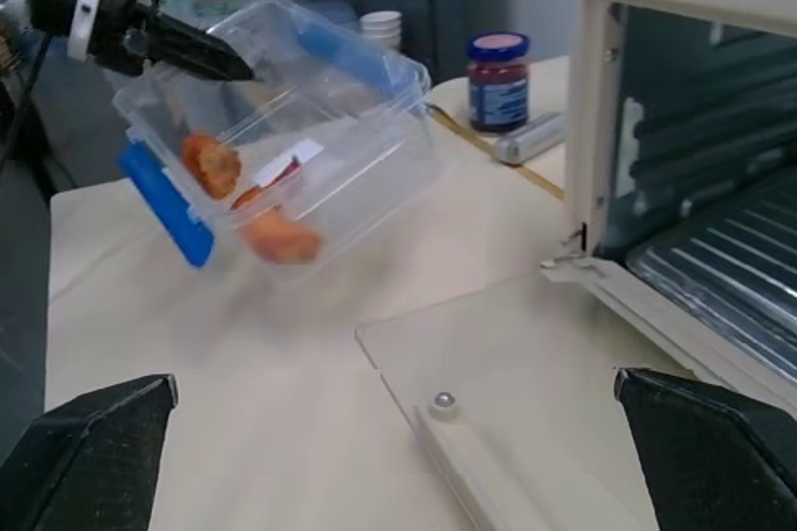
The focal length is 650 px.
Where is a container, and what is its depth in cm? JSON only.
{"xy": [498, 69], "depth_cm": 58.6}
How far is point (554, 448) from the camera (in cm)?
30.7
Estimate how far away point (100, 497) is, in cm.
7.5
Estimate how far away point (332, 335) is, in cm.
41.0
